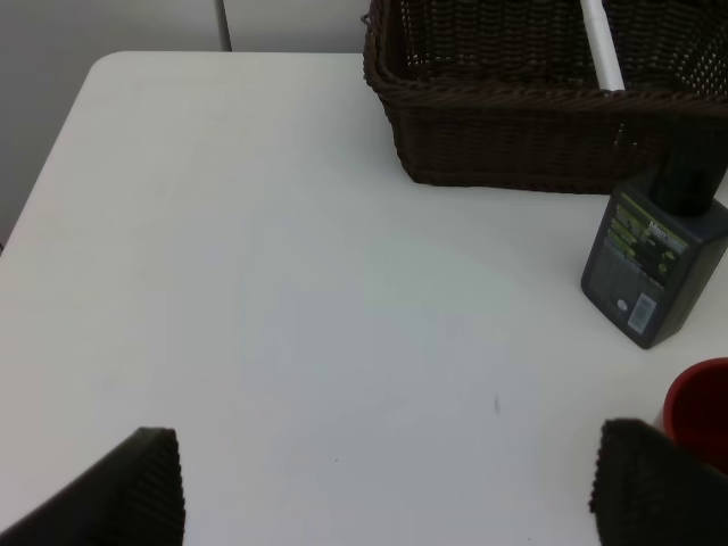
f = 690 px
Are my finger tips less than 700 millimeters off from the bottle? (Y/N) Y
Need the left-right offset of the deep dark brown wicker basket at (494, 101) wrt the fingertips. 82 millimeters to the right
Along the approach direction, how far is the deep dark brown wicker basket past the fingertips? ~371 millimeters
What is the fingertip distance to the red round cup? ~299 millimeters
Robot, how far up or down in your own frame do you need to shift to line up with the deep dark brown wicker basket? 2 millimeters up
